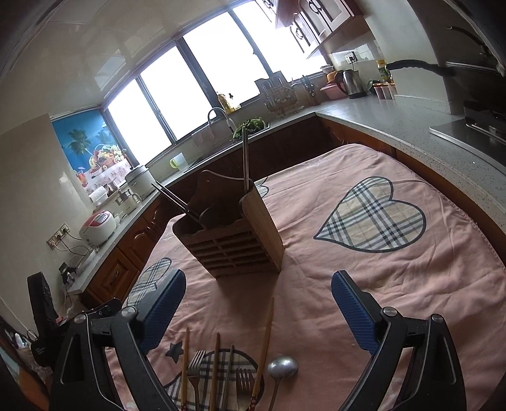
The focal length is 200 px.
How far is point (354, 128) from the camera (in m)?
0.621
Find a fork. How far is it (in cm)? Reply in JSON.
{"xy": [194, 367], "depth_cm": 21.7}
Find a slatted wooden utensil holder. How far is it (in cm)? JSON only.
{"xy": [248, 244], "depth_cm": 28.9}
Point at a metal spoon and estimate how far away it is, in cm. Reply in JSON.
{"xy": [281, 367], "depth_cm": 17.3}
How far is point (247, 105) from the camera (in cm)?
164.9
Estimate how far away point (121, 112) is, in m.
1.821
